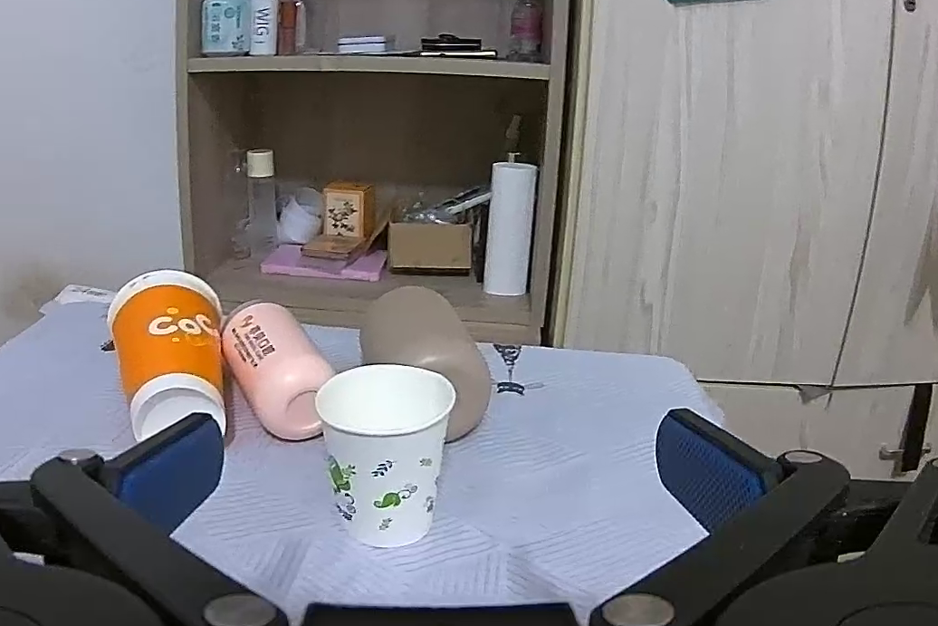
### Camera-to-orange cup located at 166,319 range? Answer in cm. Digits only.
43

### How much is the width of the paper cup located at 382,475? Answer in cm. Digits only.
6

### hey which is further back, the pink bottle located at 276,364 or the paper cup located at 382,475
pink bottle

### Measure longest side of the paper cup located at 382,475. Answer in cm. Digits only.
10

